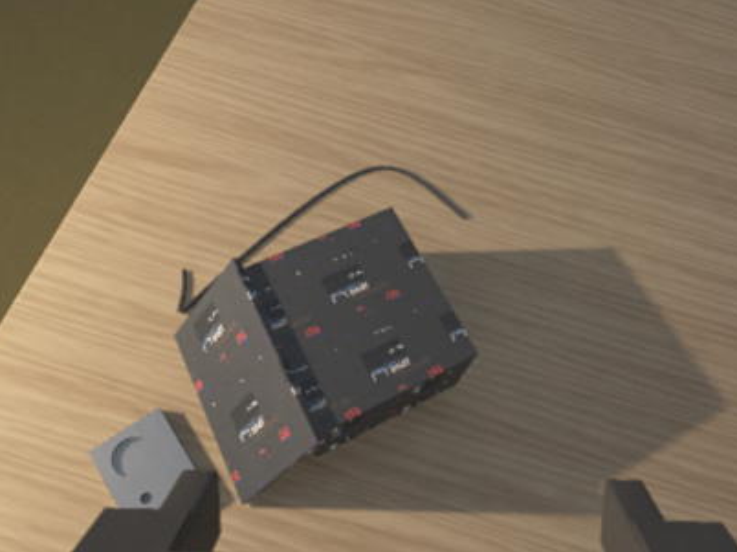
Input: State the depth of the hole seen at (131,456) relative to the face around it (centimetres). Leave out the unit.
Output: 0.3
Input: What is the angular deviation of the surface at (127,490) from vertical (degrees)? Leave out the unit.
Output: 90
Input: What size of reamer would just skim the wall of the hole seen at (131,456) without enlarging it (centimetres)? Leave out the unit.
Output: 2.4
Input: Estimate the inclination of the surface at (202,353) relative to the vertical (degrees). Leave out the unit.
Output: 34
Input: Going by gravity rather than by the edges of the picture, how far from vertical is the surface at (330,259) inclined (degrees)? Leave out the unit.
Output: 90
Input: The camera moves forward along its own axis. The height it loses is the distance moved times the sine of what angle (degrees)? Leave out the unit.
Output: 66
